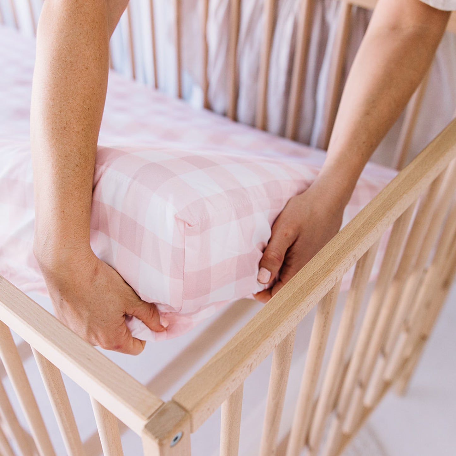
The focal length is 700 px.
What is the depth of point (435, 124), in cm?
176.6
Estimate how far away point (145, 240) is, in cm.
106.4
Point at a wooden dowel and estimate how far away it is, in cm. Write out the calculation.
Pixel: (399, 280)
Endpoints: (361, 382), (441, 173)
Size in pixels = √((441 - 361)² + (382 - 173)²) = 224 px
Actual size ≈ 46.0 cm
Distance from the camera = focal length × actual size / size in pixels = 700 × 46.0 / 224 = 143.8 cm
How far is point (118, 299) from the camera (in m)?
1.103
